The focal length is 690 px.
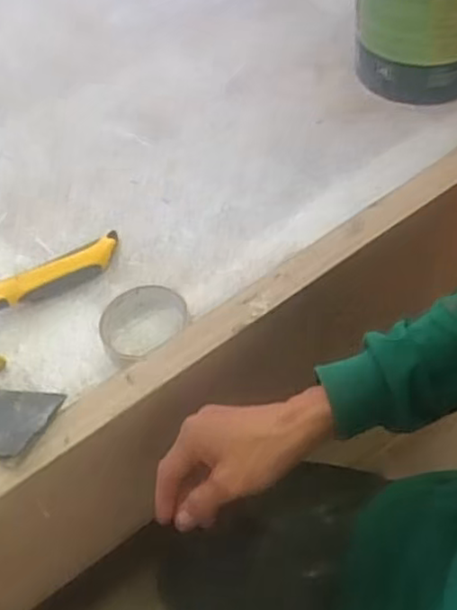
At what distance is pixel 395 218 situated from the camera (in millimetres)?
667

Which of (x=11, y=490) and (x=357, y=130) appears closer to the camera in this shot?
(x=11, y=490)

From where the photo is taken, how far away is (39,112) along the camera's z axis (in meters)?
0.902

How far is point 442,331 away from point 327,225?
266 millimetres

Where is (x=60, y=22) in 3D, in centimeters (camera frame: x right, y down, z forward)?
(-24.1, -40.7, 101.8)

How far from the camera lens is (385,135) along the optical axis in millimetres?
812

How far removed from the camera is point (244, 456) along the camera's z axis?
500 millimetres

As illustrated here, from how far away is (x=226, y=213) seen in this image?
2.479ft

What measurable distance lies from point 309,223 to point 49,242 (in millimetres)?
282

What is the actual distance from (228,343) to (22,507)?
8.45 inches

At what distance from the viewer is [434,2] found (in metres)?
0.727

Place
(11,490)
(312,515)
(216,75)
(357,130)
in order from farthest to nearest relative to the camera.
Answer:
(216,75) > (357,130) > (312,515) > (11,490)

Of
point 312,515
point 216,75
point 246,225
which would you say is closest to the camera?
point 312,515

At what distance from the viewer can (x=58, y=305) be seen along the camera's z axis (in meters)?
0.697

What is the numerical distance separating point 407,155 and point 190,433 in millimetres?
442

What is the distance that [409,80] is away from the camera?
2.673 feet

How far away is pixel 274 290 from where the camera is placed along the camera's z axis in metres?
0.629

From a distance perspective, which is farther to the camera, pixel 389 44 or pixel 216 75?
pixel 216 75

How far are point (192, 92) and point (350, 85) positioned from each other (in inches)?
7.94

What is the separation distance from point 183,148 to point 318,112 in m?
0.170

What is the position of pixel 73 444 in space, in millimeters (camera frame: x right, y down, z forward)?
(-124, 112, 564)

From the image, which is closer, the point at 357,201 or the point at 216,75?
the point at 357,201

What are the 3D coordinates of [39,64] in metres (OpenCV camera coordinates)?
(-0.257, -0.328, 0.962)
